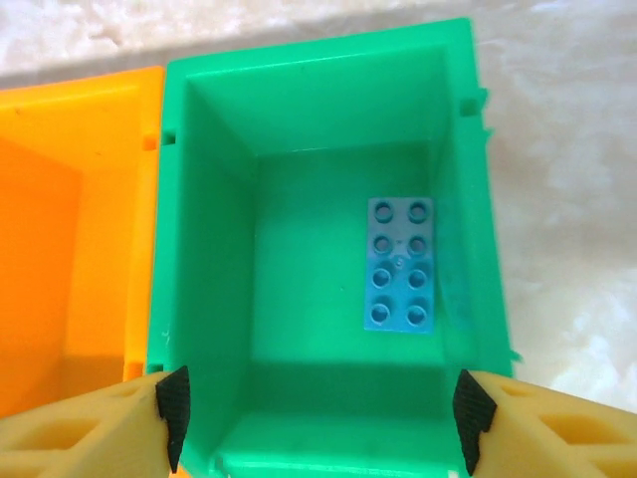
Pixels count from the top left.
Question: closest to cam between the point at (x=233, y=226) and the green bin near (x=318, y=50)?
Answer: green bin near (x=318, y=50)

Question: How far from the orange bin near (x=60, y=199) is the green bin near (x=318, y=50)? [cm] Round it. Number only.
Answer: 18

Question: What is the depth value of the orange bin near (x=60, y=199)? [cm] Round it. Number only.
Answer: 23

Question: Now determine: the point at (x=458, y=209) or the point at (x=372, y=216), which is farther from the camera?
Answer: point at (x=372, y=216)

